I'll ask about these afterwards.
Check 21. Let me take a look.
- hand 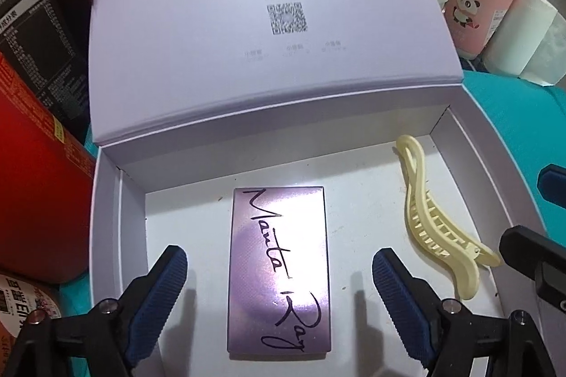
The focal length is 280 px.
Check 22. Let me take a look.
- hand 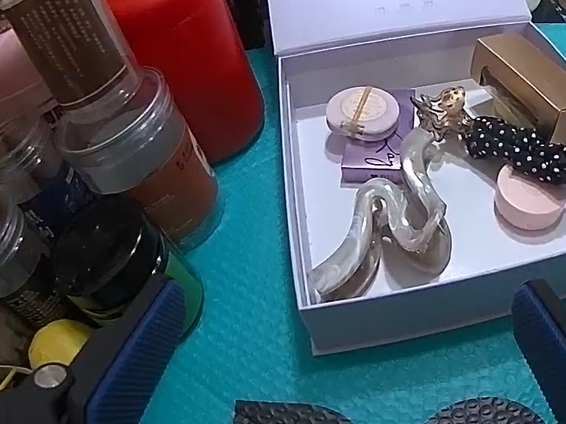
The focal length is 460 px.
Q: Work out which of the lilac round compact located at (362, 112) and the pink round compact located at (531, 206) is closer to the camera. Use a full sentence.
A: Of the lilac round compact located at (362, 112) and the pink round compact located at (531, 206), the camera is closer to the pink round compact.
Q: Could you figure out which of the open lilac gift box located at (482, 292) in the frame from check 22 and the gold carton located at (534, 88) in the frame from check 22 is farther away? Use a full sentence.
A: As for the open lilac gift box located at (482, 292) in the frame from check 22 and the gold carton located at (534, 88) in the frame from check 22, the farther away is the gold carton.
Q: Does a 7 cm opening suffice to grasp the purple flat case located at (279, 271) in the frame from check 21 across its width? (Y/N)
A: Y
